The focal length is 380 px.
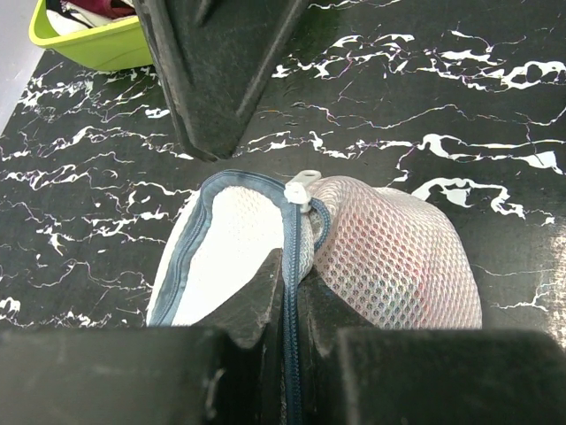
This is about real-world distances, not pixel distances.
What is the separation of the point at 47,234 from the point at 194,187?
0.197 meters

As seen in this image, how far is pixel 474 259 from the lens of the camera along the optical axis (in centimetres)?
25.5

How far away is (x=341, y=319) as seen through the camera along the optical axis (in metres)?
0.083

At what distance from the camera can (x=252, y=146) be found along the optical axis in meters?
0.370

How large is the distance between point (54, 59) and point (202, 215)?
1.788ft

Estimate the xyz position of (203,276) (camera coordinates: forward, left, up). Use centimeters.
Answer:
(21.1, 4.3, -3.5)

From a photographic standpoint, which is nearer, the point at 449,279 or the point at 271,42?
the point at 271,42

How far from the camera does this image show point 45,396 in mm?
30

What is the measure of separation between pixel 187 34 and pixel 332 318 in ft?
0.269

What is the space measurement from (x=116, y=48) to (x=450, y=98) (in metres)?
0.366

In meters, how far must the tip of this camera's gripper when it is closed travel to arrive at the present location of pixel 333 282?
0.018

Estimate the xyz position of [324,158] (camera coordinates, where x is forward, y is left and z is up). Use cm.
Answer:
(33.3, -3.6, 4.7)

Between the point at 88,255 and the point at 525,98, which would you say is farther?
the point at 88,255

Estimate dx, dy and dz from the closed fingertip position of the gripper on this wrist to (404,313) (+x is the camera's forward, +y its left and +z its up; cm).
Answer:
(0.7, -4.7, -2.2)

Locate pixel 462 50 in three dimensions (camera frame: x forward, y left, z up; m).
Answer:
(0.320, -0.153, 0.138)

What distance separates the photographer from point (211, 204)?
0.649 feet

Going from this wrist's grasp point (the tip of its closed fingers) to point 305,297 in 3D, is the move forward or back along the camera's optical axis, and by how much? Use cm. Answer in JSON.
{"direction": "back", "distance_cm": 5.1}

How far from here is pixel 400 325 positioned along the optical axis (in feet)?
0.504

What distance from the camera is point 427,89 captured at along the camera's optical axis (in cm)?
31.9

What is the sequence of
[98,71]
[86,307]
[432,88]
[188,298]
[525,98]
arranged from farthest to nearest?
[98,71]
[86,307]
[432,88]
[525,98]
[188,298]

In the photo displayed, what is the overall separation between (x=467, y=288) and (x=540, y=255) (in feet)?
0.306

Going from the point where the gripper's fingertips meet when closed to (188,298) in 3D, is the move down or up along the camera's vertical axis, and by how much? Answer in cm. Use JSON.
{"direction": "down", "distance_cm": 2.8}

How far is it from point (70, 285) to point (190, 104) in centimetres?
36.3

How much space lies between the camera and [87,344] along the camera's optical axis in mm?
33

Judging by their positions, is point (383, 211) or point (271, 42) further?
point (383, 211)

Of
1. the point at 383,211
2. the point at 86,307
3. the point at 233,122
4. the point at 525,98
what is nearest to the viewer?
the point at 233,122

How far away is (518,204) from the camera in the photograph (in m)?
0.256
